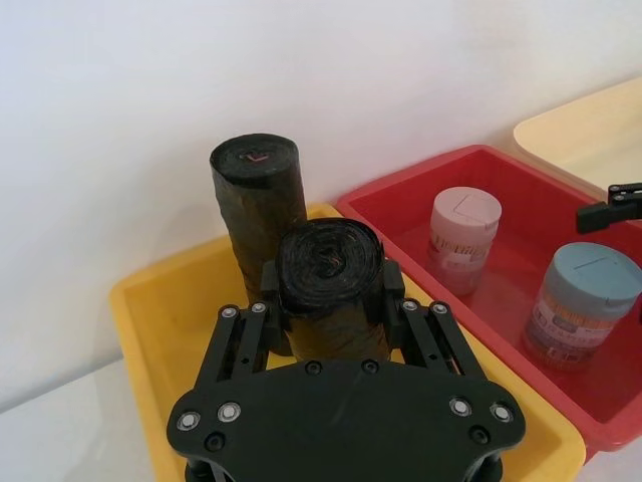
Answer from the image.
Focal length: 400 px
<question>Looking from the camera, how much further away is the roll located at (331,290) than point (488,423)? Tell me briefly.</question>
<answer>5.8 cm farther.</answer>
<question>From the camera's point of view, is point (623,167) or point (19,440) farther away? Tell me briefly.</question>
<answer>Looks like point (623,167).</answer>
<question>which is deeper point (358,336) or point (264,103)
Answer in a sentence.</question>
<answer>Point (264,103) is the farther one.</answer>
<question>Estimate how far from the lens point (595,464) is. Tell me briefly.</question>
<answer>Approximately 24.5 cm.</answer>
